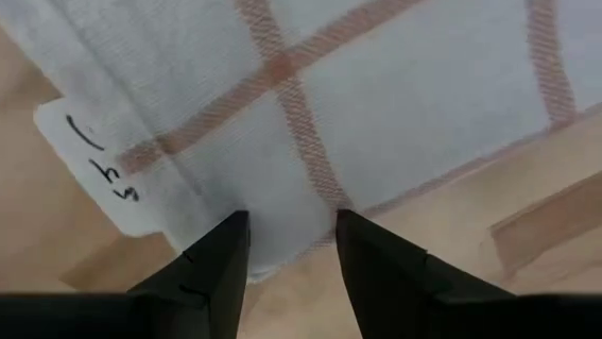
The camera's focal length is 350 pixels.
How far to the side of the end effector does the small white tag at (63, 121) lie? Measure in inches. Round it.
Should be 3 in left.
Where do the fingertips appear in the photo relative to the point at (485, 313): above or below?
The fingertips appear above the point at (485, 313) in the photo.
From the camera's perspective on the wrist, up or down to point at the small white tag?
Up, toward the small white tag.
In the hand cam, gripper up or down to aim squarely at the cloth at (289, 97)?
Head up to aim at the cloth.
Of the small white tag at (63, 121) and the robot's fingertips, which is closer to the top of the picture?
The small white tag at (63, 121) is nearer the top of the picture than the robot's fingertips.
